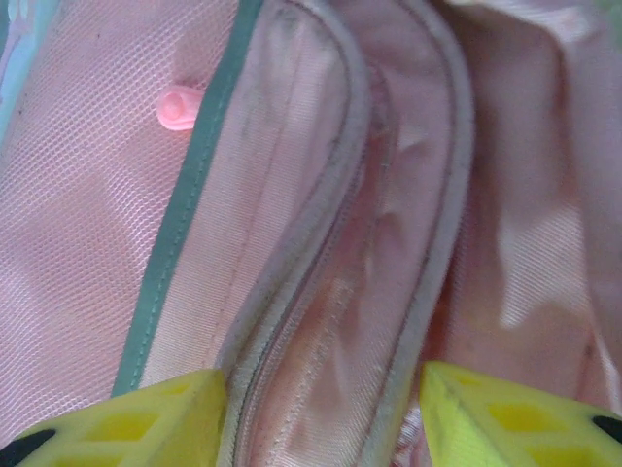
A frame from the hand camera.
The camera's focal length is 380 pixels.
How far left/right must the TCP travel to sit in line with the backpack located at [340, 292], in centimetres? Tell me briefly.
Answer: 0.5 cm to the right or so.
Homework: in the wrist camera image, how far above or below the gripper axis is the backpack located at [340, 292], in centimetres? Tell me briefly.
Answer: Estimate: 1.7 cm up.
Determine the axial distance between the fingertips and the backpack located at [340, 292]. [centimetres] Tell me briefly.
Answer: Roughly 1.4 cm ahead of the tips.
